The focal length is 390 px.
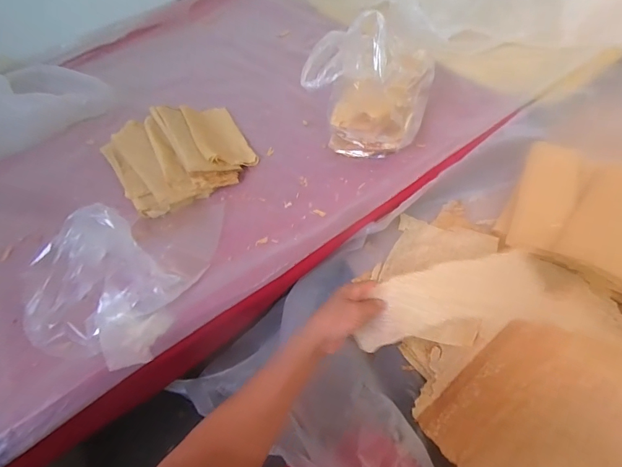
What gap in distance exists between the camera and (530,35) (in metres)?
0.941

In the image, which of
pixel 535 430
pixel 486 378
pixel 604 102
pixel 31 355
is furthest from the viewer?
pixel 604 102

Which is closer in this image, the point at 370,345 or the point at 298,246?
the point at 370,345

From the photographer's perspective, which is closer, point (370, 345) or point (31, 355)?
point (370, 345)

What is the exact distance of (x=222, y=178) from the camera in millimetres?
778

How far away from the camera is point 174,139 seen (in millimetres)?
791

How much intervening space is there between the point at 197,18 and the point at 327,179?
3.039 feet

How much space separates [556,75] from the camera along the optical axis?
0.871 metres

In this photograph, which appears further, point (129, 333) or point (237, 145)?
point (237, 145)

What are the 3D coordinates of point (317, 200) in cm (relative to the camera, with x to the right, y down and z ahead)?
(1.4, -6.1, 72.8)

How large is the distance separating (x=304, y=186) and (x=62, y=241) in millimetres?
412

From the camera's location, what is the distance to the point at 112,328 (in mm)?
565

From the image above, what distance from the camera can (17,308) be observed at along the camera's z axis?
0.665 metres

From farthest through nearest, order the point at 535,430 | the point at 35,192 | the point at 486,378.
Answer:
the point at 35,192 → the point at 486,378 → the point at 535,430

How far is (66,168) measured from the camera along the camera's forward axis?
1042mm

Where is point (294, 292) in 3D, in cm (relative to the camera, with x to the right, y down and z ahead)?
(-3.0, 11.0, 73.4)

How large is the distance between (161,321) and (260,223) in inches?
9.17

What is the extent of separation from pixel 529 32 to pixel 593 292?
694 mm

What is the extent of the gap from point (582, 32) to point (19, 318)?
1.325 meters

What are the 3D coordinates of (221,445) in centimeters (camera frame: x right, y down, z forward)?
(-9.0, 21.6, 40.3)

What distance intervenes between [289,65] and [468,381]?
913 millimetres

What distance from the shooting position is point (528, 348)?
1.812ft

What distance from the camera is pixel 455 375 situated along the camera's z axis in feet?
1.880
